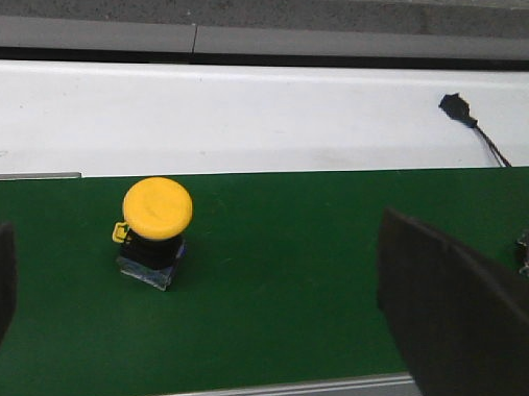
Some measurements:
### What gripper opening do I need for the yellow button? Report lengths in mm.
37 millimeters.

### Tell me the distance from the viewpoint to the yellow button. Report lengths in mm.
275 millimeters.

